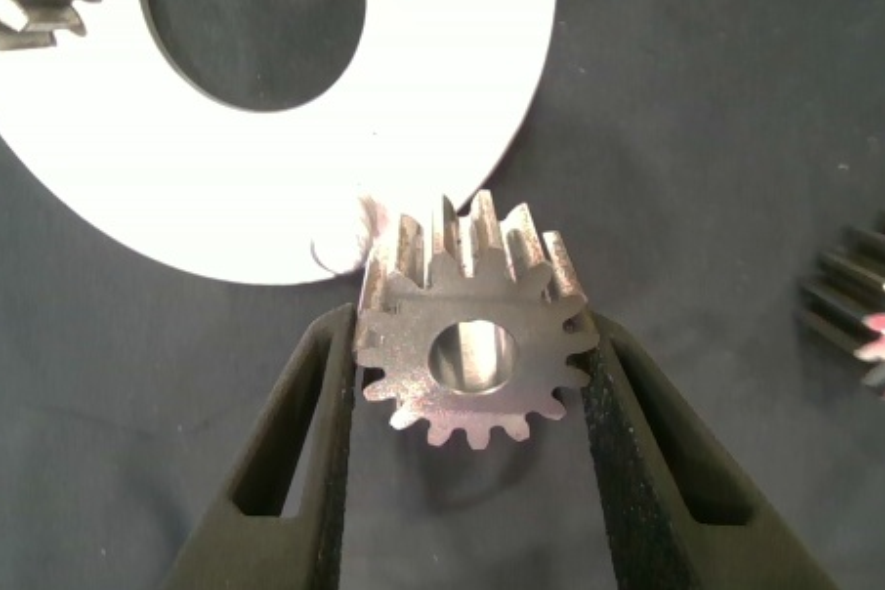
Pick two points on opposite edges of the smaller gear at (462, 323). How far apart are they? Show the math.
Real size ≈ 3.9 cm
Endpoints: (355, 345), (585, 299)
Size in the image = sqrt((585 - 355)^2 + (345 - 299)^2) = 235 px
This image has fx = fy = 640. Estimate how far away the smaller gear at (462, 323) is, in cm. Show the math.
Depth = focal length * real size / size in the image = 640 * 3.9 / 235 = 10.6 cm
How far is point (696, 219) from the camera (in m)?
0.182
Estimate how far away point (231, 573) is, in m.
0.070
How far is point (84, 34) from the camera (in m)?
0.141
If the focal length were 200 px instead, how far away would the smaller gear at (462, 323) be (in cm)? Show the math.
Depth = focal length * real size / size in the image = 200 * 3.9 / 235 = 3.3 cm
